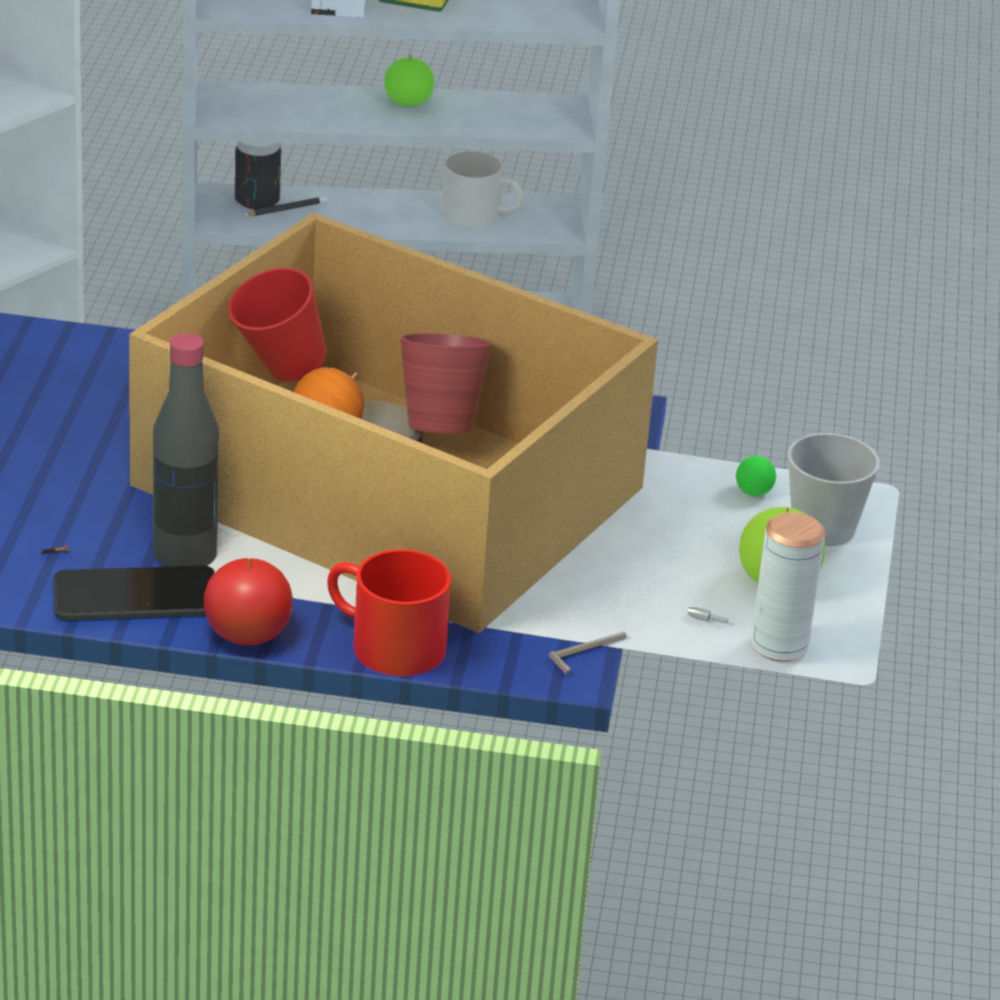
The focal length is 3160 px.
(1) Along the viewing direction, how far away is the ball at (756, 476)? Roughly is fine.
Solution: 3.1 m
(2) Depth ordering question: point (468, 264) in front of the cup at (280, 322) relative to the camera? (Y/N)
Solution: N
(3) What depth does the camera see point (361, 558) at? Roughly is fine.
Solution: 2.9 m
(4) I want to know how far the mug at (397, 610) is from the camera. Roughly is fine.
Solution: 2.8 m
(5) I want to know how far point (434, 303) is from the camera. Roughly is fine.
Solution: 3.1 m
